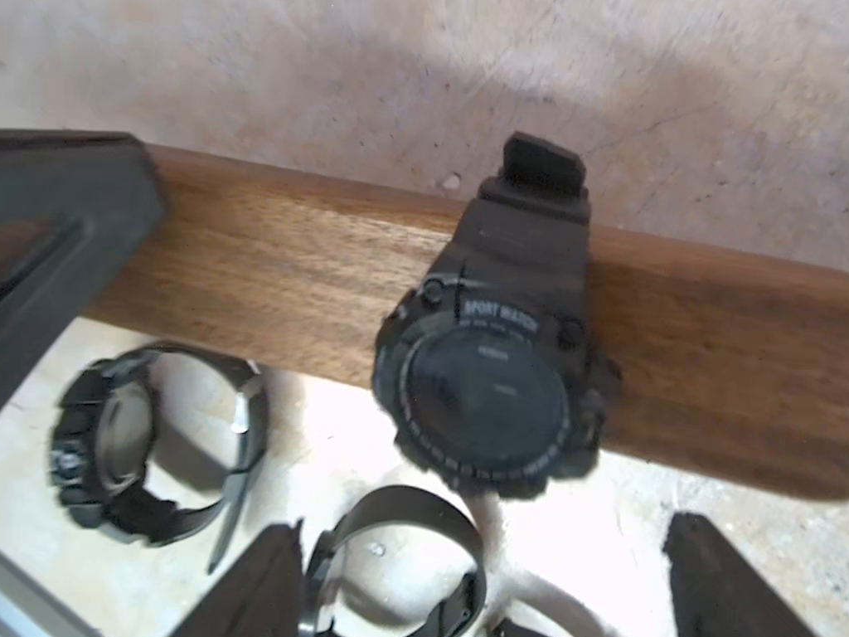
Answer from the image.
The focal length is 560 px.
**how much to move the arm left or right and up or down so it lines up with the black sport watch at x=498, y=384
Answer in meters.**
0.003 metres right, 0.013 metres up

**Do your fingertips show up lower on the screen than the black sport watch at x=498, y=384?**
yes

